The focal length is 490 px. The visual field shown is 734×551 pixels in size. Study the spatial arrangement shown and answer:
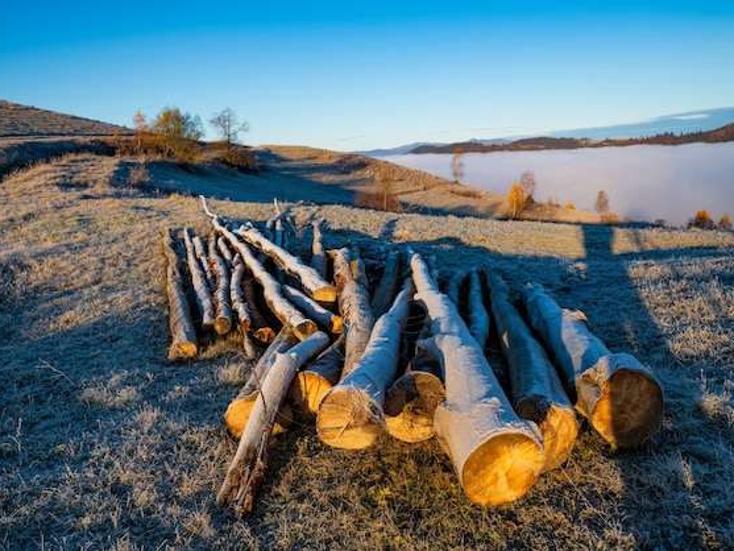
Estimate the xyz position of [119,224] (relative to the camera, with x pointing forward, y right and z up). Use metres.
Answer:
(14.39, -7.38, 1.51)

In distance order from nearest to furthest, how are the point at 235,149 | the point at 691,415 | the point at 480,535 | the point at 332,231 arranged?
the point at 480,535
the point at 691,415
the point at 332,231
the point at 235,149

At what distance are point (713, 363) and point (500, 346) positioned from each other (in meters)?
2.07

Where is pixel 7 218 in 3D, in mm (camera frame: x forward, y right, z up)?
(14478, -10837, 1727)

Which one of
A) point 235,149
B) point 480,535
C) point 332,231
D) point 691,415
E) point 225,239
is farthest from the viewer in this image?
point 235,149

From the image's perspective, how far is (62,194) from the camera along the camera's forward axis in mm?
19176

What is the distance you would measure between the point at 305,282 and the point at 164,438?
3.28 m

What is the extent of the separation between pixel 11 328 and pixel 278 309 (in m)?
4.23

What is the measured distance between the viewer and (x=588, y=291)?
869cm

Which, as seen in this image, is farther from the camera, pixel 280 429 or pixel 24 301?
pixel 24 301

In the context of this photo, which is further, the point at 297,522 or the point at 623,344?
the point at 623,344

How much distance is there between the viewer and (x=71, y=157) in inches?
1179

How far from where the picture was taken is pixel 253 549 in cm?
303

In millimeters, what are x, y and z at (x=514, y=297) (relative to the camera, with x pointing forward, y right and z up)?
(7991, 2391, -353)

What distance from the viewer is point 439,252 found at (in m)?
12.2

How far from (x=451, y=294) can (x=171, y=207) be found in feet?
43.9

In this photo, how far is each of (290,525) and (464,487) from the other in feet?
3.86

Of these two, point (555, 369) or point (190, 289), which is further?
point (190, 289)

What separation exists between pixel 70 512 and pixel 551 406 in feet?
11.3

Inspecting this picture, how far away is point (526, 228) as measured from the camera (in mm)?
17086

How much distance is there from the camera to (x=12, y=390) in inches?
206

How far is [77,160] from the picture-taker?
1167 inches

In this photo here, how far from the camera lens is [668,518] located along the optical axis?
3058 millimetres
